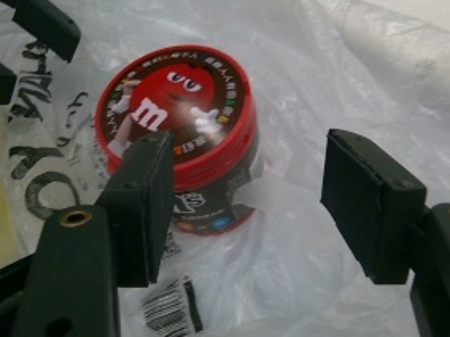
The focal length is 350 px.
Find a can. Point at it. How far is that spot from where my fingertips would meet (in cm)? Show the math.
Where the fingertips would meet: at (257, 166), depth ≈ 11.2 cm
Can: at (180, 92), depth ≈ 13.5 cm
Ahead = object depth − fingertip depth = 13.5 − 11.2 = 2.3 cm
Right of the fingertips ≈ -2.8 cm
Down from the fingertips ≈ -2.7 cm
Straight-line distance = √(ahead² + right² + down²) = √(2.3² + (-2.8)² + (-2.7)²) = 4.5 cm
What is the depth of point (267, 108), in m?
0.215
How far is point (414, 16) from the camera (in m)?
0.244
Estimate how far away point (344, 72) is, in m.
0.222
